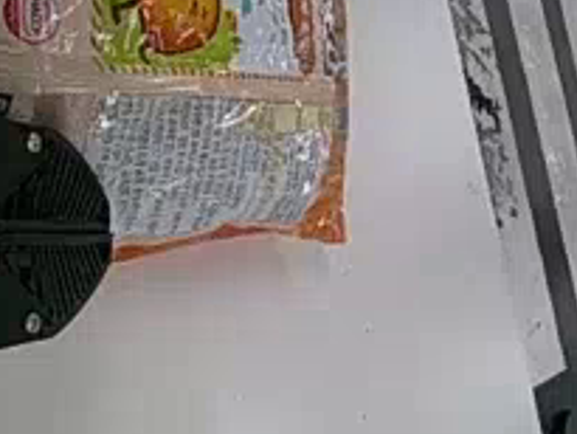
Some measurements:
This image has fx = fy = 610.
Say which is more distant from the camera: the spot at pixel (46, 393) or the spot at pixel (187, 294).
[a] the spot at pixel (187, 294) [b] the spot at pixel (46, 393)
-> a
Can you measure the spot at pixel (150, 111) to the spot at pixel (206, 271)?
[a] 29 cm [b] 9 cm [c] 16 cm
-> b
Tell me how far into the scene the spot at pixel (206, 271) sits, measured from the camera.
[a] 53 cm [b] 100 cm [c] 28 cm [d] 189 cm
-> c
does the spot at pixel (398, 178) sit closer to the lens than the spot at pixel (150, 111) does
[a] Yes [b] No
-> b
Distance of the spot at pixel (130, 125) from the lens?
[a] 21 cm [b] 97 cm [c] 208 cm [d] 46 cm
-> a
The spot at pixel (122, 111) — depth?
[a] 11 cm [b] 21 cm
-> b
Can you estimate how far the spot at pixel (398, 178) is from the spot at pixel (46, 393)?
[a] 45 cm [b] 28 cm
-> b
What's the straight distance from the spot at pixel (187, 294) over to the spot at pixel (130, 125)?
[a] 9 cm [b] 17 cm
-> a
